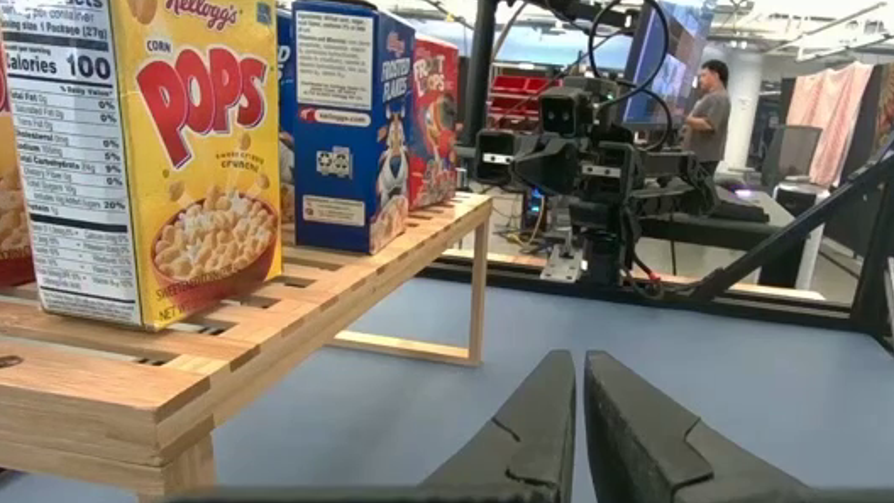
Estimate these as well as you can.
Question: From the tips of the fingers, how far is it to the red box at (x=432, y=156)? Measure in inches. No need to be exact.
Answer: ~12 inches

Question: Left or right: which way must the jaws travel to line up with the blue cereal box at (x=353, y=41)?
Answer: left

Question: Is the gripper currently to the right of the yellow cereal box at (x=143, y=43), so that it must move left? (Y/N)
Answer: Y

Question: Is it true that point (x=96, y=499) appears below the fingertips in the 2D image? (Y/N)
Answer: Y

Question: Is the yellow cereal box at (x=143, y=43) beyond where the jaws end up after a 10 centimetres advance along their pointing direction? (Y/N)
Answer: N

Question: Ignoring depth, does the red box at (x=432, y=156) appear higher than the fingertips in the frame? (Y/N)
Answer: Y

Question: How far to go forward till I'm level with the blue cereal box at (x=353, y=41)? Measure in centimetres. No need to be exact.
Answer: ~18 centimetres

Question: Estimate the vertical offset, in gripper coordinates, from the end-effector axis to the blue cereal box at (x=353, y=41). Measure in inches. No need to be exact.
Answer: 3 inches up

